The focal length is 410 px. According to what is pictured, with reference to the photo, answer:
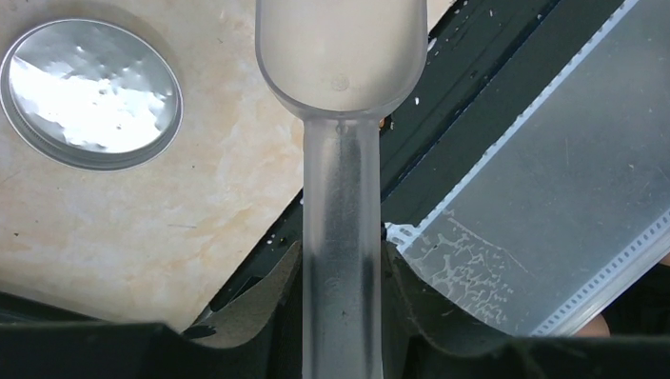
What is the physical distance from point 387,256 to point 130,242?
8.95 inches

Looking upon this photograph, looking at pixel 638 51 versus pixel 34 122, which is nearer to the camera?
pixel 34 122

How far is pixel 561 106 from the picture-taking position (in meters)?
0.362

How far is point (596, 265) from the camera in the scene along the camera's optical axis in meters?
0.553

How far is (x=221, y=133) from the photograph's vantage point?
0.270m

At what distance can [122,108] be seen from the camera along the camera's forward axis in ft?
0.783

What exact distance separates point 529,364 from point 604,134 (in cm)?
45.4

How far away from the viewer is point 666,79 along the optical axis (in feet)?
1.291

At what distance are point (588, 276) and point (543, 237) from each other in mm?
166

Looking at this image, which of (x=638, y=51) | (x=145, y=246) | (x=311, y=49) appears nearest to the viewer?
(x=311, y=49)

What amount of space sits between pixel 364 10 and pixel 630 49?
0.361 m

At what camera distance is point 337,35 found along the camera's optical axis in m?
0.106

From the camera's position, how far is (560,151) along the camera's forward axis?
396 millimetres

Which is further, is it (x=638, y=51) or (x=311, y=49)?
(x=638, y=51)

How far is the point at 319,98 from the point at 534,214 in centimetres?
39.5

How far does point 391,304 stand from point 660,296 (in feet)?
3.163

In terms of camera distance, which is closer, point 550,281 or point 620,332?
point 550,281

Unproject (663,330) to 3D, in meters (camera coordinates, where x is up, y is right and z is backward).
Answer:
(-0.287, 0.668, -0.804)

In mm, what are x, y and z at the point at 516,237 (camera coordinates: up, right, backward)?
(-53, 200, -447)

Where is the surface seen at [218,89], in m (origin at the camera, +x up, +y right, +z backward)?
(0.061, -0.071, -0.254)

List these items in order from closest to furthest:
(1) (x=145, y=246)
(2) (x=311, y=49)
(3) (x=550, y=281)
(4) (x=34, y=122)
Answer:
(2) (x=311, y=49)
(4) (x=34, y=122)
(1) (x=145, y=246)
(3) (x=550, y=281)

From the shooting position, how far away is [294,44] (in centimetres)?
10.9

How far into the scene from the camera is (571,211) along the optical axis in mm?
458
